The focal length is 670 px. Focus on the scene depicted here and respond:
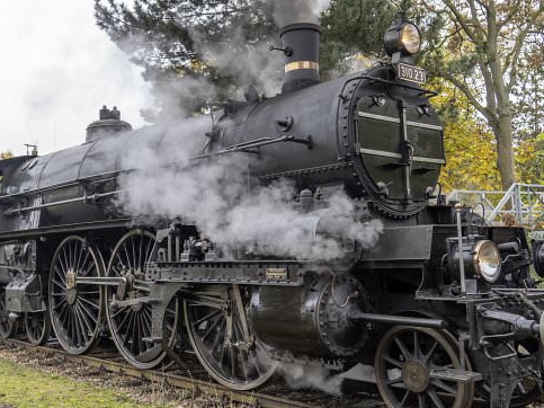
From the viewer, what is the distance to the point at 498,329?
208 inches

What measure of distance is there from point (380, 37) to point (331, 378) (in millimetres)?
9015

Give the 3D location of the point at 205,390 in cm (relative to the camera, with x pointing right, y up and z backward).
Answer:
(-73, -199, -733)

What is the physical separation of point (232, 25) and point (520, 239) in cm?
906

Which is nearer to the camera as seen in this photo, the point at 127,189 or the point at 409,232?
the point at 409,232

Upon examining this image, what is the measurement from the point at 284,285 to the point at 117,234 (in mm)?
3942

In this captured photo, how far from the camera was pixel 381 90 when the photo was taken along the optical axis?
6.68m

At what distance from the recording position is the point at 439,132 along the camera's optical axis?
732 cm

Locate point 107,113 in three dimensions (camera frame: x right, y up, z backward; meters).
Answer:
(-2.70, 1.49, -10.77)

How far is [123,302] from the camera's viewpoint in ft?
27.3

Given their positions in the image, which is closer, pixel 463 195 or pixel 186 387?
pixel 186 387

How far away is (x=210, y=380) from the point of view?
25.6ft

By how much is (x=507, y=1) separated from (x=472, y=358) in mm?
16672

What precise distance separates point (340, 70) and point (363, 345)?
9.49 meters

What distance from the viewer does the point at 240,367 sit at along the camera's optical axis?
25.0ft

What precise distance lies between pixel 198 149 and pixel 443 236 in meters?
3.20

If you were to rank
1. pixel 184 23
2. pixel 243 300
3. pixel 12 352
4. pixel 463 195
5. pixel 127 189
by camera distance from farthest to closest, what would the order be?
pixel 463 195, pixel 184 23, pixel 12 352, pixel 127 189, pixel 243 300

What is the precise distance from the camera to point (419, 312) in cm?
581

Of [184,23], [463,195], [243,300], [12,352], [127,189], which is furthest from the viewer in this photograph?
[463,195]

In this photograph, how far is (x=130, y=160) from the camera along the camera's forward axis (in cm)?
850

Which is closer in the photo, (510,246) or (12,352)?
(510,246)

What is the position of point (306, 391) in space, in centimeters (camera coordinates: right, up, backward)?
(35, -200, -749)

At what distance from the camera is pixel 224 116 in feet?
25.4
